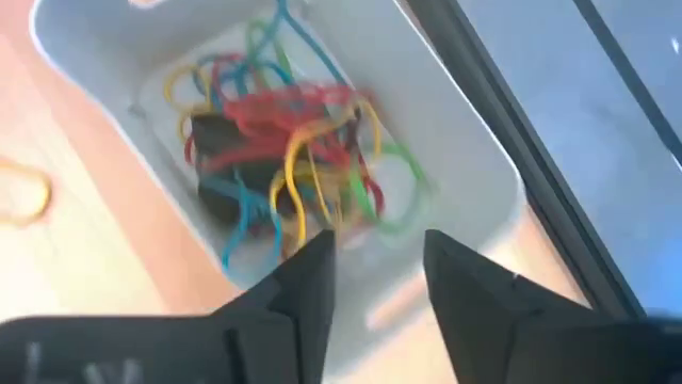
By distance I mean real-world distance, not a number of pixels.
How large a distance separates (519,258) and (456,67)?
14.6 centimetres

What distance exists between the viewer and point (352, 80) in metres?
0.232

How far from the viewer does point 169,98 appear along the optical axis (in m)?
0.215

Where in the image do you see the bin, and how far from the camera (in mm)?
(469, 160), 176 mm

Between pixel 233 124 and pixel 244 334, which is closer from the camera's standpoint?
pixel 244 334

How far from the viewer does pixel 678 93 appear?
3.380 ft

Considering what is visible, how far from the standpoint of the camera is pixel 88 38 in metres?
0.158

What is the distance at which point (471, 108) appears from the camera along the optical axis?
0.520ft

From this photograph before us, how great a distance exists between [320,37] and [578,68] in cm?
103.4

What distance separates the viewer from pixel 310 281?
75 millimetres

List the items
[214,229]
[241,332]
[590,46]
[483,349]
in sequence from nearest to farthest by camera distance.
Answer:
[241,332]
[483,349]
[214,229]
[590,46]

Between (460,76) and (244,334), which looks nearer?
(244,334)

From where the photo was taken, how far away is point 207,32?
0.215 m

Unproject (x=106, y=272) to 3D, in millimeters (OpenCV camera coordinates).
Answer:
(-135, 46, 199)

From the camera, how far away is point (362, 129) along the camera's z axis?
23.6cm

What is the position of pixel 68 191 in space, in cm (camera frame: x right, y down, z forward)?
(-15.8, -0.1, 20.0)

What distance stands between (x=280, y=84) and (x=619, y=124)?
1132 mm

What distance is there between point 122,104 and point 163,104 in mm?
27
